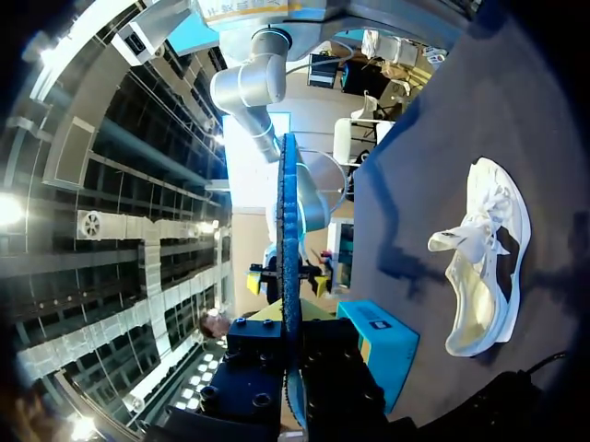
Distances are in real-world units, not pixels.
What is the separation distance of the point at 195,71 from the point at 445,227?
20.214 feet

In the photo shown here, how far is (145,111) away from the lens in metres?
2.70

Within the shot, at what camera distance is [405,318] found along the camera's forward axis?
0.44 metres

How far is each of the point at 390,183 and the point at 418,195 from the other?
0.18 m

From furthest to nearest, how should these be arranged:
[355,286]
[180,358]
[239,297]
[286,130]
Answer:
[180,358] → [239,297] → [286,130] → [355,286]

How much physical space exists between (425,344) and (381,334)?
0.403 feet

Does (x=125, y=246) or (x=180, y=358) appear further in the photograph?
(x=180, y=358)

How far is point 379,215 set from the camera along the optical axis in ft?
2.34

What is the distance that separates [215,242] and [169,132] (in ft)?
12.37

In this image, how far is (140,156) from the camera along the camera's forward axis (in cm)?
280.2

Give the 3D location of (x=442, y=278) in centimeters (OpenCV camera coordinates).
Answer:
(32.4, 11.4, 31.8)

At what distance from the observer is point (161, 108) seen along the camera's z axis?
3.12 m

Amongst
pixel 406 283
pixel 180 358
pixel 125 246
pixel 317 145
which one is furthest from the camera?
pixel 180 358

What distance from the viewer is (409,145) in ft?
1.54

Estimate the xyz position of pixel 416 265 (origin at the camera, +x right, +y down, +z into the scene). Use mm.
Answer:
(326, 106, 435)

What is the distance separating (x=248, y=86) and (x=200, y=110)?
5.69 meters

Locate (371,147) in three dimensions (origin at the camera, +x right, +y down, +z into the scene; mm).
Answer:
(926, -913, 2022)

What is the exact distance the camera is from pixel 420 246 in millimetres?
424

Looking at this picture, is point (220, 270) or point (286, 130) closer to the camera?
point (286, 130)

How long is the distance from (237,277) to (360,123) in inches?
93.57

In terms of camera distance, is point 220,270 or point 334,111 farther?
point 220,270

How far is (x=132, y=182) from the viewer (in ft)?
9.56

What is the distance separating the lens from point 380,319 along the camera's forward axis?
1.637 feet
